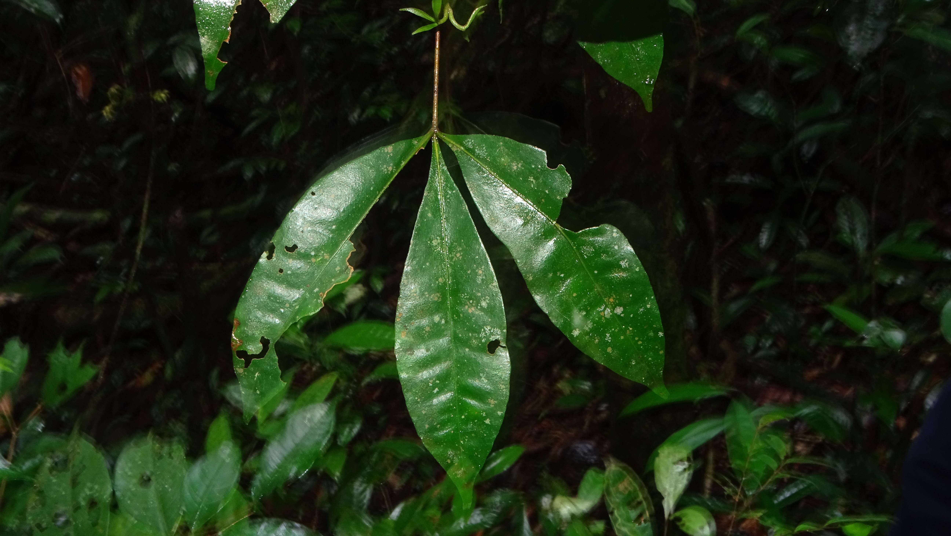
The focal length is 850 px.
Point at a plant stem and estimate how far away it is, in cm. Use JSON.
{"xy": [435, 86], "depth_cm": 34.5}
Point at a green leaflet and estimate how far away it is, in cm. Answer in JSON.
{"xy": [453, 334], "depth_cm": 32.1}
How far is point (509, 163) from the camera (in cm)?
33.5
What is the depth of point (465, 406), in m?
0.318
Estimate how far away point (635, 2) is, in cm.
33.5
